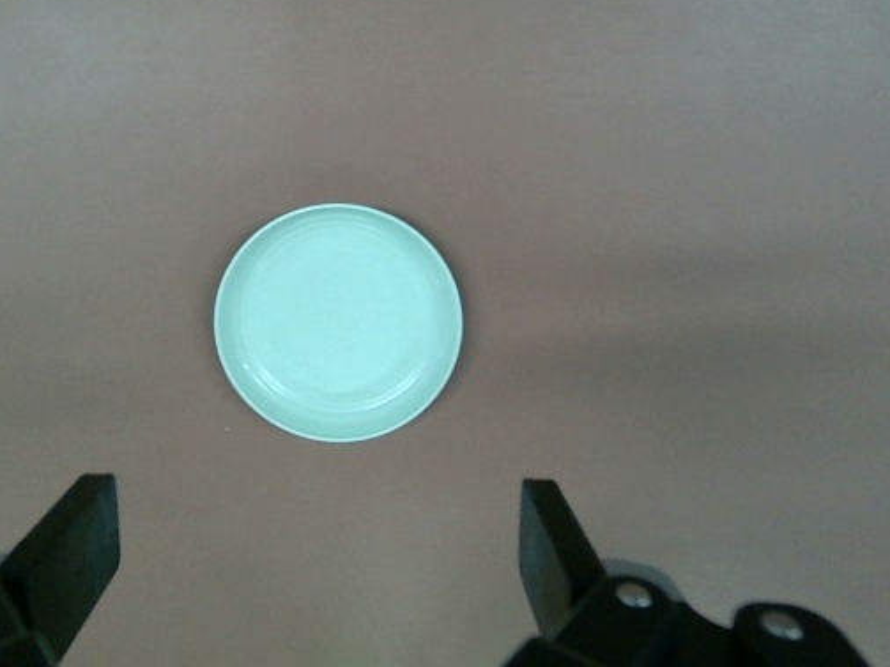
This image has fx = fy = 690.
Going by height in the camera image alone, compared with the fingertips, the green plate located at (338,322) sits higher.
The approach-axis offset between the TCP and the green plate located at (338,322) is 40.3 centimeters.
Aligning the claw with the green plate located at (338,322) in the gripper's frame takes 1.2 centimeters left and 5.2 centimeters down.
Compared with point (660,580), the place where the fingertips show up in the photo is higher.
